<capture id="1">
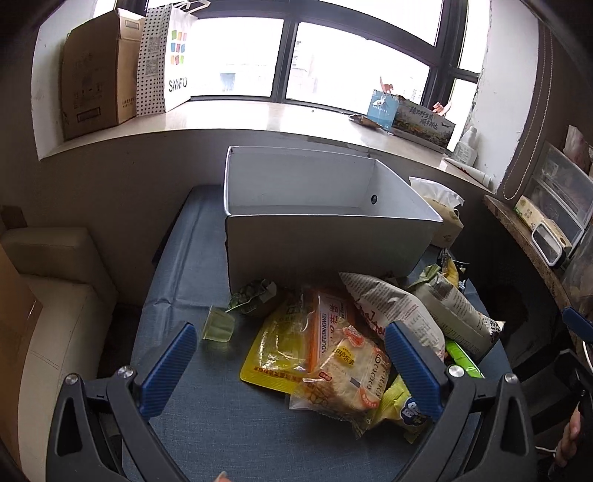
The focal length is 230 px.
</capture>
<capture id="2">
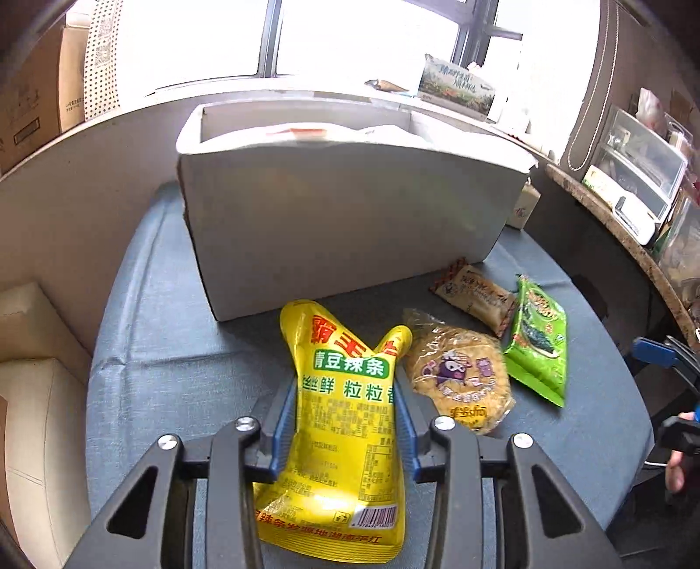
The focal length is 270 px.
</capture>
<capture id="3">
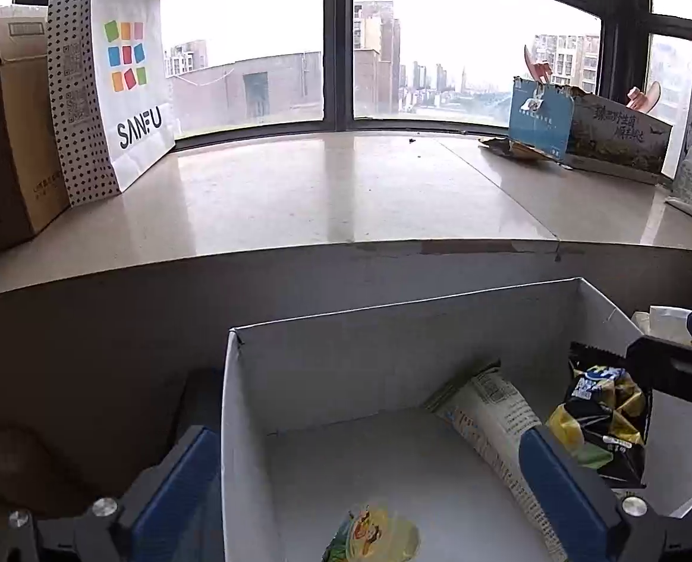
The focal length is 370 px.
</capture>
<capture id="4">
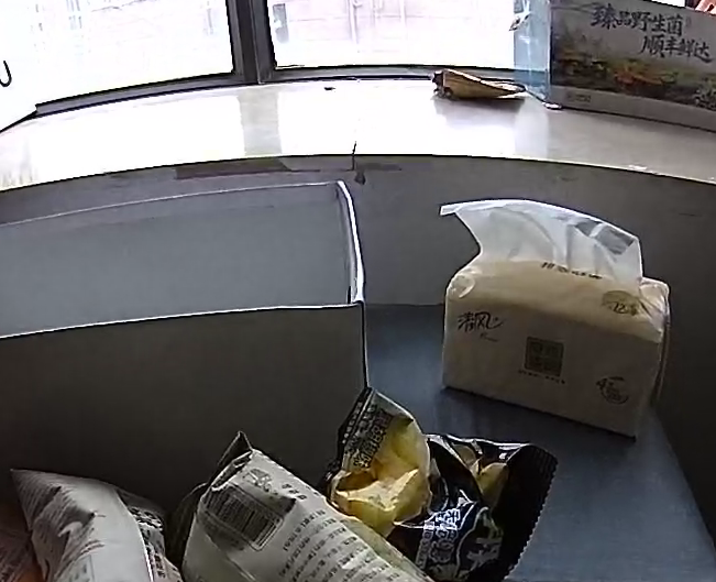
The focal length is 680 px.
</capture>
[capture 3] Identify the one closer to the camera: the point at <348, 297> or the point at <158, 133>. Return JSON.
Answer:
{"result": "point at <348, 297>"}
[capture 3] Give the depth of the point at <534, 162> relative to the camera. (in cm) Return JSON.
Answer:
{"result_cm": 58}
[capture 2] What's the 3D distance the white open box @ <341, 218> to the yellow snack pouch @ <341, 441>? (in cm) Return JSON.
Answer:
{"result_cm": 12}
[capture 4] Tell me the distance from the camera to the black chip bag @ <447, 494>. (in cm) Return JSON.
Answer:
{"result_cm": 25}
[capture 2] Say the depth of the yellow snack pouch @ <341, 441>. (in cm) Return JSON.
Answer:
{"result_cm": 9}
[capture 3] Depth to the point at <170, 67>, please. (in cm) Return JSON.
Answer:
{"result_cm": 67}
